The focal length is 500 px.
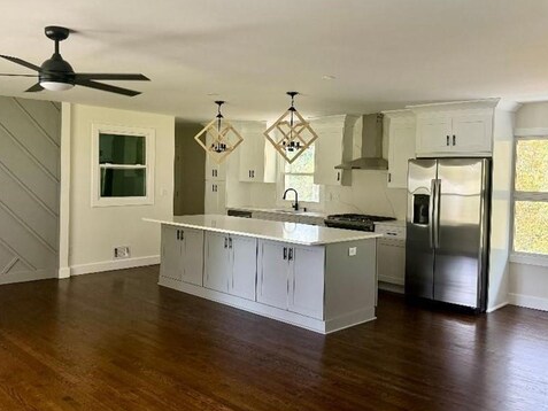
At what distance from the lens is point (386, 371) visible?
3.86 metres

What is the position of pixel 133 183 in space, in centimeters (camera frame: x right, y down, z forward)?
(-216, -35, 752)

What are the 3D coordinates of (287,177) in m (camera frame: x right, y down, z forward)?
(0.23, -0.49, 8.53)

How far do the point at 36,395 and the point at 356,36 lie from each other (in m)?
3.12

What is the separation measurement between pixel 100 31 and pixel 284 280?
2.94 metres

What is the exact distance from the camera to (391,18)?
280cm

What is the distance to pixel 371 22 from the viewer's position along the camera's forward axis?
2866 mm

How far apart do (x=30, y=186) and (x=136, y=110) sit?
1.86 meters

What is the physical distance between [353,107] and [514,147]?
197 centimetres

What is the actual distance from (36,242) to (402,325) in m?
4.74

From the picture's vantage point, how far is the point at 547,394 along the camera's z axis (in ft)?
11.7

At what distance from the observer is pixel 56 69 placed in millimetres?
2864

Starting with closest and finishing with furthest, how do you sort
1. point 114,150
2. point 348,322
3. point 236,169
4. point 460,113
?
point 348,322
point 460,113
point 114,150
point 236,169

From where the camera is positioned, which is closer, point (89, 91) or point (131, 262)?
point (89, 91)

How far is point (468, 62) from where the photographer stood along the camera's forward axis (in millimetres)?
3841

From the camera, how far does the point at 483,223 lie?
18.6 ft

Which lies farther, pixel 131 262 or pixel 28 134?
pixel 131 262

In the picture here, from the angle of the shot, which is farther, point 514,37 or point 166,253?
point 166,253

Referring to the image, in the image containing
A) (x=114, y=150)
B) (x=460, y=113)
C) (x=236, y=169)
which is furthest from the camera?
(x=236, y=169)

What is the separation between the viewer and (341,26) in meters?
2.96

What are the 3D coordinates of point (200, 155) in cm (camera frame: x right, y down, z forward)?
(-154, -105, 1025)

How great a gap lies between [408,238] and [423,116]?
151 centimetres

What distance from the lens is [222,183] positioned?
8.84 m
